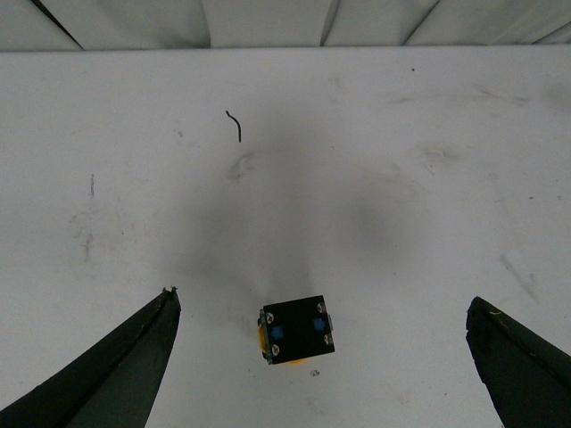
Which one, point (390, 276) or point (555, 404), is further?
point (390, 276)

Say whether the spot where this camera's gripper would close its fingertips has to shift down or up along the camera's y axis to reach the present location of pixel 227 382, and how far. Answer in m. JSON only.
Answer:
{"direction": "down", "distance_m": 0.090}

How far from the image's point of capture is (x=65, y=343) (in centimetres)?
24.3

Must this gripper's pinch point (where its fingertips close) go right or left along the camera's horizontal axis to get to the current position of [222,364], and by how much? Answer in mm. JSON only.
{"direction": "left", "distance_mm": 53}

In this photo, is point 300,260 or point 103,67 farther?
point 103,67

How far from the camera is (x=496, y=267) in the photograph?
0.920 feet

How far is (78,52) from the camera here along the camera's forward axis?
32.6cm

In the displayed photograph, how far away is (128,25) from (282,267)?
241 millimetres

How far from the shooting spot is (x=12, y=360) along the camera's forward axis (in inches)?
9.34

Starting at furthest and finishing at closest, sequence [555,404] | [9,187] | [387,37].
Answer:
[387,37]
[9,187]
[555,404]

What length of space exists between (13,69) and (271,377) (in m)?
0.346

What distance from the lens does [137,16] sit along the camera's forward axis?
0.290 m

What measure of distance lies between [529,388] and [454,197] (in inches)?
9.72

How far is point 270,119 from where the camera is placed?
0.315 meters

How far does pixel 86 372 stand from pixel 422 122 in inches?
12.84

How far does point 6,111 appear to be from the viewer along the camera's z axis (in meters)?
0.303

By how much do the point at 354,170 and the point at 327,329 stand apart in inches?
6.22

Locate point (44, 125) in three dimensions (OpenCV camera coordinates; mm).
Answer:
(-206, -80, 300)

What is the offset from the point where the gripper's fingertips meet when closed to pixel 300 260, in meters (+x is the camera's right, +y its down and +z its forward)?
(0.002, 0.010, 0.170)

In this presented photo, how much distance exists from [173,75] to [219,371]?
25.7cm

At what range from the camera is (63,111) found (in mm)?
306

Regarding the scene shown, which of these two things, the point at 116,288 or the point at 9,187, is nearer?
the point at 116,288

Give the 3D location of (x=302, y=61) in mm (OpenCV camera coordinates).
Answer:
(16, -151, 339)

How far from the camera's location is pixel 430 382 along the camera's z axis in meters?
0.247

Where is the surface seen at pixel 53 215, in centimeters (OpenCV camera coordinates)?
(-18.0, -0.3, 27.4)

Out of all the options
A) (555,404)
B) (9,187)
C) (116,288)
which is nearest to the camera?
(555,404)

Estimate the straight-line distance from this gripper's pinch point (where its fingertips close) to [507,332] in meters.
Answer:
0.047
